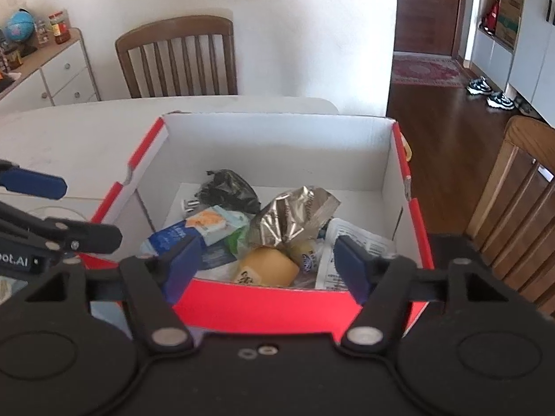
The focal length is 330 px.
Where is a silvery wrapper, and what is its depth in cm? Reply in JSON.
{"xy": [299, 212], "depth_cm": 28.3}
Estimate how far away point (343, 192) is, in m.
0.409
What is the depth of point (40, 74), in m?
0.957
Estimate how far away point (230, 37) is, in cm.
111.3
